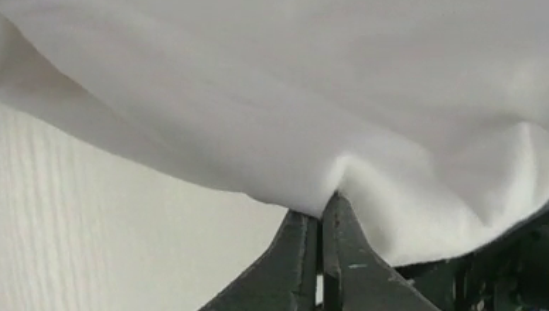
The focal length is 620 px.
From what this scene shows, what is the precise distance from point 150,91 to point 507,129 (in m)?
0.104

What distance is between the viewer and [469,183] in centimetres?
16.6

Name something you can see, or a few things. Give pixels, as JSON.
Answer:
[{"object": "cloth", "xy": [357, 7]}]

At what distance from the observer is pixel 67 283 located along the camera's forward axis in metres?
0.279

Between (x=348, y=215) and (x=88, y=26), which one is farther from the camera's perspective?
(x=88, y=26)

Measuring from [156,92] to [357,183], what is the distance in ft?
0.199

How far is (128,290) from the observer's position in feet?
0.978

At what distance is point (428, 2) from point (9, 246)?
19.3cm

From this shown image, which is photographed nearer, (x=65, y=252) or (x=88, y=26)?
(x=88, y=26)

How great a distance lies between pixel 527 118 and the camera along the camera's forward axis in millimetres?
184

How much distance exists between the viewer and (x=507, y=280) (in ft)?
1.664

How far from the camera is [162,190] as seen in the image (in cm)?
30.0

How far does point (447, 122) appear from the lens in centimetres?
18.2

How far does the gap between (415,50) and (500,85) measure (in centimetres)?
3.2

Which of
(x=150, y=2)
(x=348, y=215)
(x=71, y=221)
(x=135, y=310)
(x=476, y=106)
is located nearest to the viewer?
(x=348, y=215)

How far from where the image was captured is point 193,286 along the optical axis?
12.64 inches

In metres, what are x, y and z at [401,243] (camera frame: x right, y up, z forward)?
(0.032, -0.022, 0.153)

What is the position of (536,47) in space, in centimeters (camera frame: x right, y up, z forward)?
(8.8, 3.6, 19.6)
